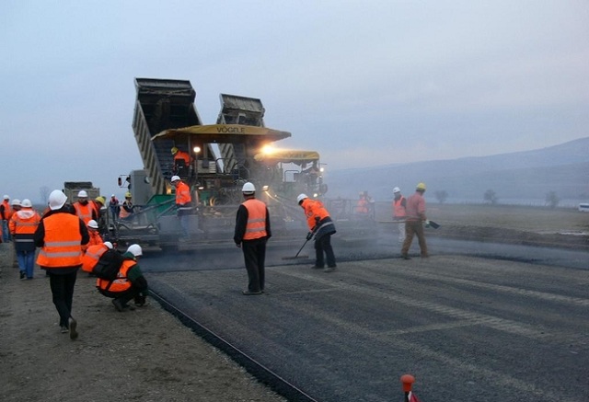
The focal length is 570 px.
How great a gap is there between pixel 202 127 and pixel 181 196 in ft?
6.22

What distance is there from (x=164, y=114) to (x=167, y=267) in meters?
7.26

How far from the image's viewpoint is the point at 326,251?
407 inches

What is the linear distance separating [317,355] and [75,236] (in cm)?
297

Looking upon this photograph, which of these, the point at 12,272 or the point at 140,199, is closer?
the point at 12,272

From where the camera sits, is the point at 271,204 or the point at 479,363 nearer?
the point at 479,363

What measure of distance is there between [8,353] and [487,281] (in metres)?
6.69

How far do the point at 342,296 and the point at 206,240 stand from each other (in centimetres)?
574

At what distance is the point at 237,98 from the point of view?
18469mm

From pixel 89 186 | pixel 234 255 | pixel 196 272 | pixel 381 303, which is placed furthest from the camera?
pixel 89 186

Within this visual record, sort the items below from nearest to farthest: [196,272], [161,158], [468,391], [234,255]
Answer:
1. [468,391]
2. [196,272]
3. [234,255]
4. [161,158]

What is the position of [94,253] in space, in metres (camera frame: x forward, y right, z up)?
(7.37, -2.58, -0.68)

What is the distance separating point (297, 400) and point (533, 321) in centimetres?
331

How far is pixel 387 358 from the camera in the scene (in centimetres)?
502

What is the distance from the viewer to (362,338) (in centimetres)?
570

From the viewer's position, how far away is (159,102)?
1733 cm

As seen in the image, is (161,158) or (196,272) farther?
(161,158)

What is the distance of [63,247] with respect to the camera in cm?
610

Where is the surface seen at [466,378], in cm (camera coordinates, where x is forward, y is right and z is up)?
(443, 133, -137)

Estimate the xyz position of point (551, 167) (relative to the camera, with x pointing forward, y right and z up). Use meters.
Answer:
(53.00, 23.81, 3.07)

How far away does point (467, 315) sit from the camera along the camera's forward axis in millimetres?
6523

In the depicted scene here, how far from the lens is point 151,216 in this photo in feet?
47.7

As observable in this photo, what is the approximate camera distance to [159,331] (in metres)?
6.20
